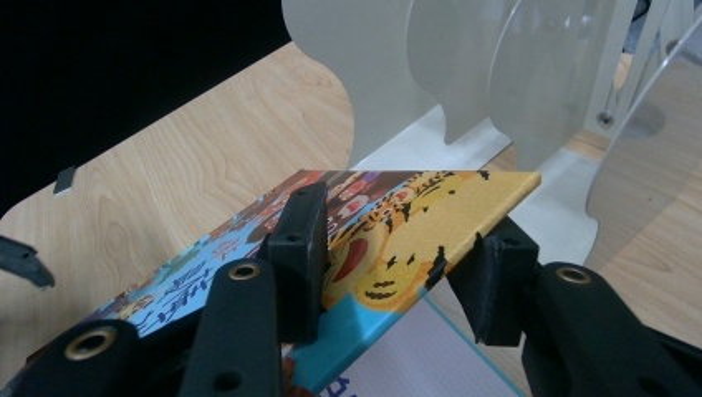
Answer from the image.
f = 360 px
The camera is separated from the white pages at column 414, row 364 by 8.0 in.
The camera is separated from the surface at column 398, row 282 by 3.2 in.
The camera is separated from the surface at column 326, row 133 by 14.6 in.
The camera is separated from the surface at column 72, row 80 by 26.3 in.
